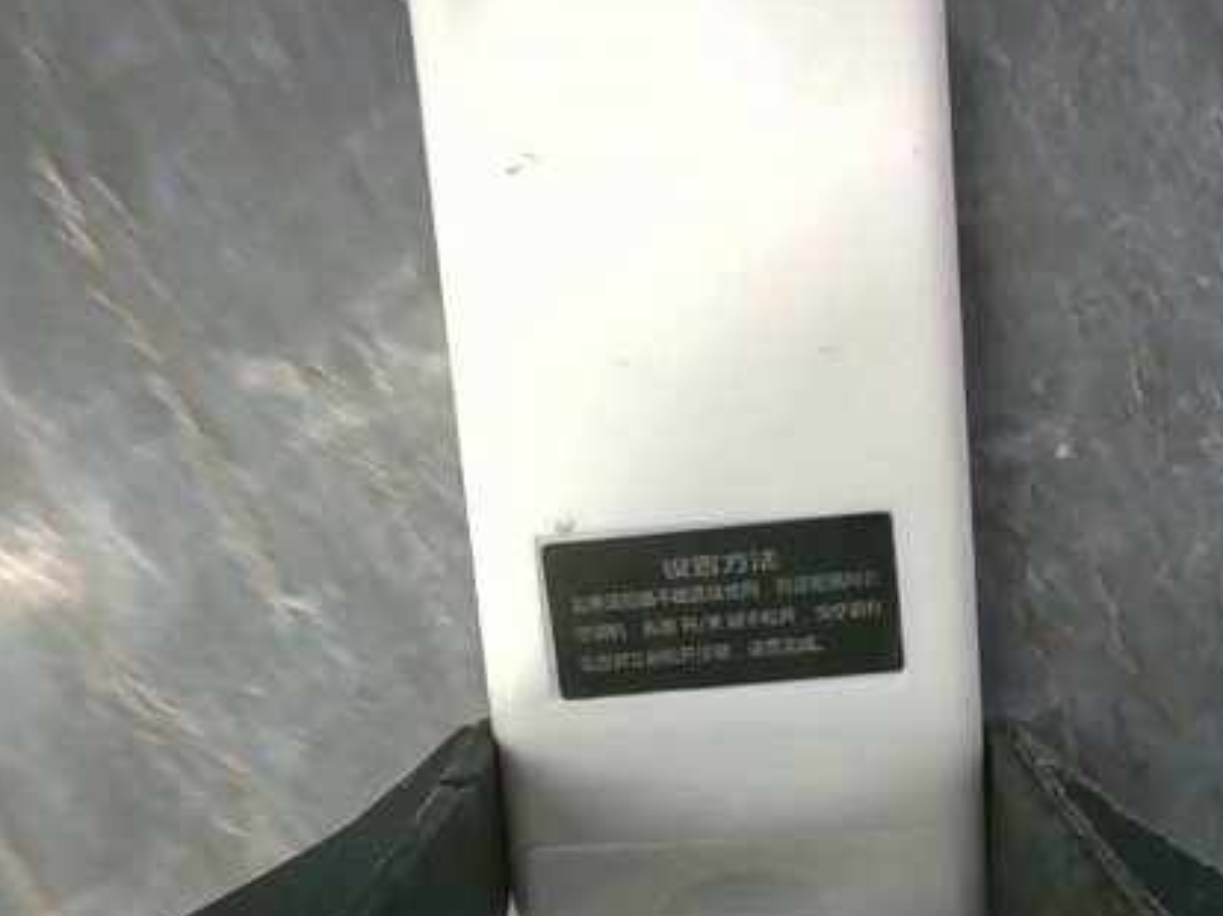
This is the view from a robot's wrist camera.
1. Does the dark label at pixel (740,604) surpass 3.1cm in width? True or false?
false
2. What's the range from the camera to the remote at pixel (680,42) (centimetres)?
12.6cm
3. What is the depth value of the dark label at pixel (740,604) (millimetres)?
134mm
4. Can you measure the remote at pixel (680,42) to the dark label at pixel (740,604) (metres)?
0.056m
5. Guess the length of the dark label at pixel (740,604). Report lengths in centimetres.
3.7cm
